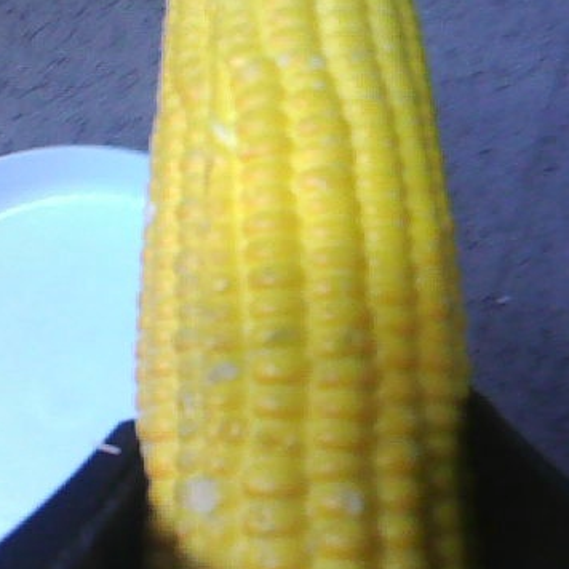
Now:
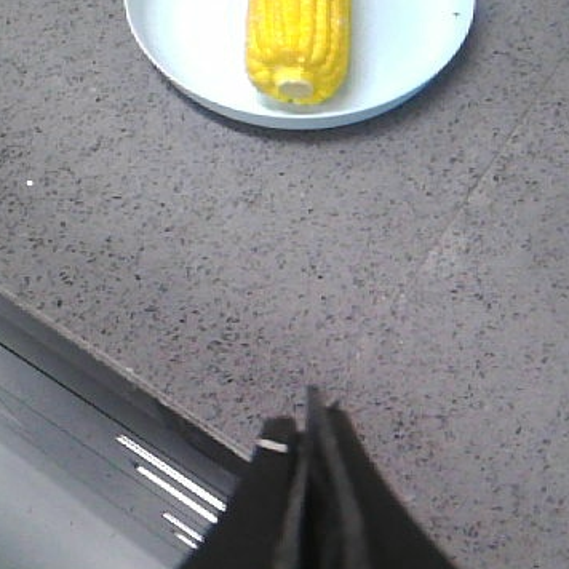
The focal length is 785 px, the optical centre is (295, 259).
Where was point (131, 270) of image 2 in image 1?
out of view
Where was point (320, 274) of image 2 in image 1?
out of view
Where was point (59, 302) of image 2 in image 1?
out of view
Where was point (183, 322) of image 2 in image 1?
out of view
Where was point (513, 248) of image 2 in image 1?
out of view
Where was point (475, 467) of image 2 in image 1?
out of view
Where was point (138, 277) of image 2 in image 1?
out of view
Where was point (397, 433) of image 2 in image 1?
out of view
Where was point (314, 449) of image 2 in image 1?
on the gripper
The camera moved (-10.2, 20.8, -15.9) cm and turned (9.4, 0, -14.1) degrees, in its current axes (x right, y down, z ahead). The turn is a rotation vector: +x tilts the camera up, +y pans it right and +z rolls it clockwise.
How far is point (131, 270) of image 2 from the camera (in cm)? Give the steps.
Same point in image 1: out of view, so can't triangulate
Depth ≈ 35.1 cm
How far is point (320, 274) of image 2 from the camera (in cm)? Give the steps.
Same point in image 1: out of view, so can't triangulate
Depth ≈ 35.1 cm
